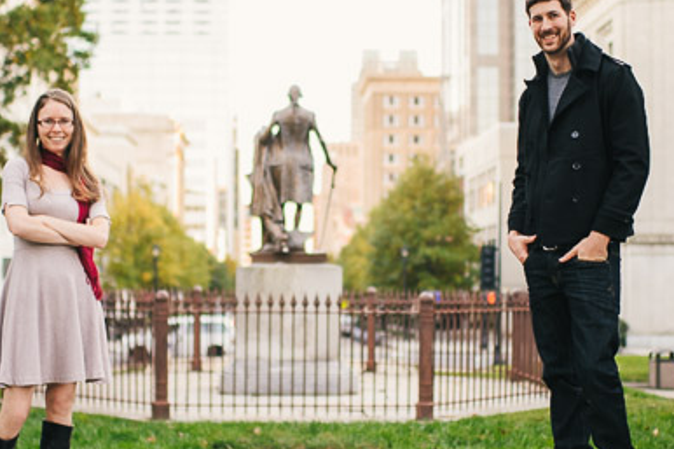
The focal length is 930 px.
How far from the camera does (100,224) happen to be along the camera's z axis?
14.6ft

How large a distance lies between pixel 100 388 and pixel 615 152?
10901 mm

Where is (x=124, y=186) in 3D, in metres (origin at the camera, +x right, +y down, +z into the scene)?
(-17.75, -3.20, 77.42)

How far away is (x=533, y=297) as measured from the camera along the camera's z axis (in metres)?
4.41

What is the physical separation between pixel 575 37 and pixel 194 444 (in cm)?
638

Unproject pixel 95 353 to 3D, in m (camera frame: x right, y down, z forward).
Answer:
(-1.13, 0.61, 4.33)

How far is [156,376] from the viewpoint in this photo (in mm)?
11850

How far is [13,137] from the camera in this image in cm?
2165

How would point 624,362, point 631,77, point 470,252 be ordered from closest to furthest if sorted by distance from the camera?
1. point 631,77
2. point 624,362
3. point 470,252

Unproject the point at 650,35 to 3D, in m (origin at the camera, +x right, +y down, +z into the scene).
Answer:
(12.79, -7.70, 38.70)

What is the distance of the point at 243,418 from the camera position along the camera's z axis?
11662 millimetres

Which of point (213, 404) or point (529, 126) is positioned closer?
point (529, 126)

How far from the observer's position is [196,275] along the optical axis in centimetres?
6713

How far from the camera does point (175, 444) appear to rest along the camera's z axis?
30.3 ft

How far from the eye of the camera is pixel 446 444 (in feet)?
30.3

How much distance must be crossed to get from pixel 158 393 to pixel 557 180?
28.1 feet

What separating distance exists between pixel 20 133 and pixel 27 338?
1798 cm

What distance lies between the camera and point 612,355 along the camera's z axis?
13.5 feet

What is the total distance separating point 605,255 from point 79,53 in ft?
63.3

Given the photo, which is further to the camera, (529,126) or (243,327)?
(243,327)

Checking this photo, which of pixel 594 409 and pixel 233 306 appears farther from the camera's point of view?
pixel 233 306

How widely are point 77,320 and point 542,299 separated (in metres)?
2.15

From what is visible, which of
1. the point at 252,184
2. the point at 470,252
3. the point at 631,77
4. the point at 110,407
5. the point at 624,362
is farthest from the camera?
the point at 470,252
